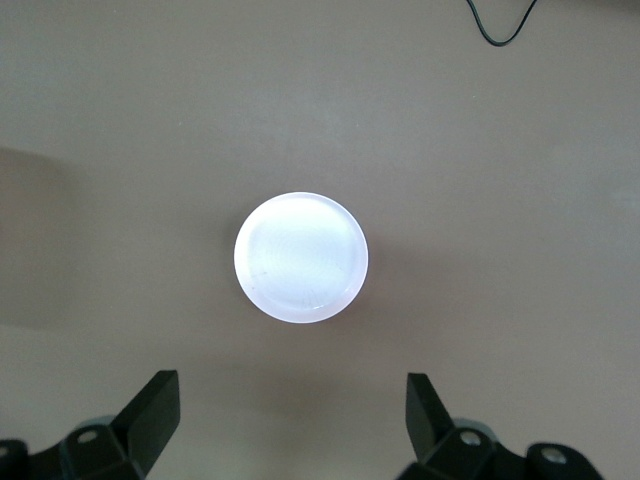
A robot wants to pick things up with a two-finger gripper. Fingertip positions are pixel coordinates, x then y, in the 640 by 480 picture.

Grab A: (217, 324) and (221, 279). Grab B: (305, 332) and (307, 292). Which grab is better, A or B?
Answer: B

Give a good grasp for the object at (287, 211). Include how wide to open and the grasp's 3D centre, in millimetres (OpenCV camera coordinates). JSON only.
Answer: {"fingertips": [[299, 288], [300, 334]], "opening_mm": 70, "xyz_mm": [-33, 102, 561]}

